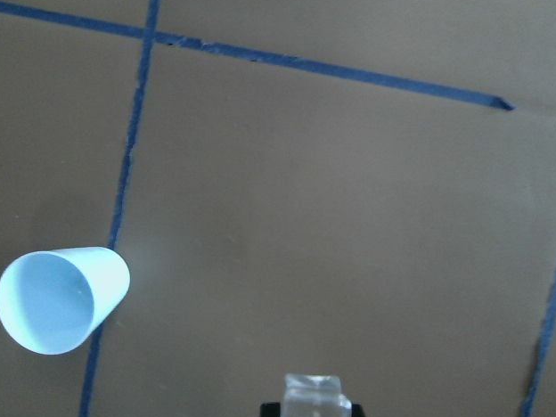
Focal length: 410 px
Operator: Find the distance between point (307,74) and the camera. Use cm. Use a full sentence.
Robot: Point (307,74) appears at a camera distance of 35.8 centimetres.
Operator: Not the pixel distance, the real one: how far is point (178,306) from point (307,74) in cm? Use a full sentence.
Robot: The Euclidean distance from point (178,306) to point (307,74) measures 24.0 centimetres.
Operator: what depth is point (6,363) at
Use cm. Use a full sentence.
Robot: Looking through the camera, point (6,363) is about 39.7 centimetres away.
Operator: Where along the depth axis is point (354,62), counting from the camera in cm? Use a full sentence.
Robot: Point (354,62) sits 35.4 centimetres from the camera.
